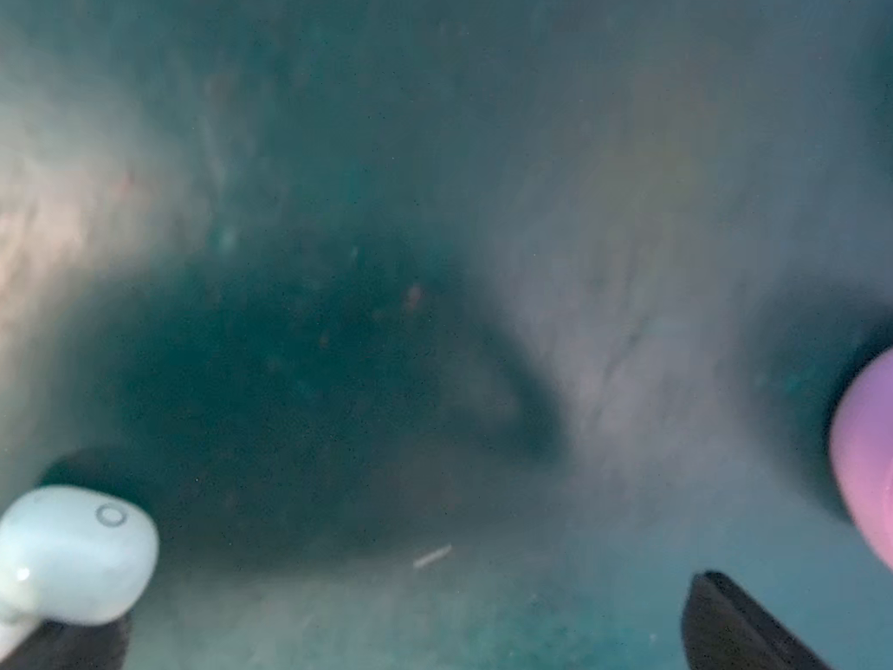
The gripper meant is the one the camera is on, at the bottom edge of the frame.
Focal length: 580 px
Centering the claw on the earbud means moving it 1.9 in to the left and 0.9 in up.
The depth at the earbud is 3.2 in.
